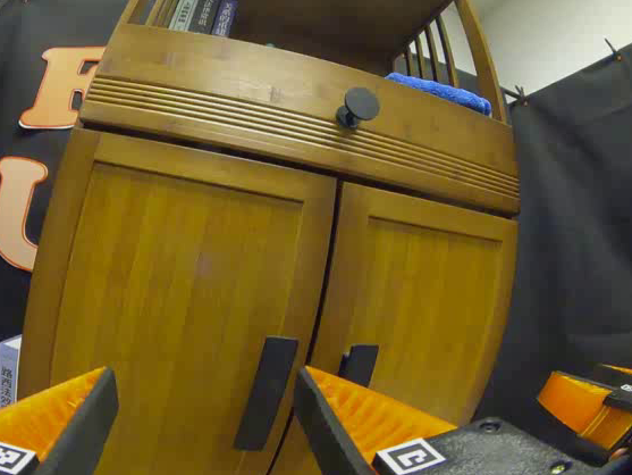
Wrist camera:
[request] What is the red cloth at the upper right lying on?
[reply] The cloth at the upper right is blue, not red, and it lies on top of the wooden furniture above the drawer.
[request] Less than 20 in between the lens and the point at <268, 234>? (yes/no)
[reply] Yes.
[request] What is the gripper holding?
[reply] Nothing
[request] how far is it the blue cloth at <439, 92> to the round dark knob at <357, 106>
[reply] Approximately 7.9 in.
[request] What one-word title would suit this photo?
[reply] Cabinet
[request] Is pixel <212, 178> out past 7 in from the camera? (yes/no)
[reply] Yes.
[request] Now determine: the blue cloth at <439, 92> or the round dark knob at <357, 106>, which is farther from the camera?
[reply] The blue cloth.
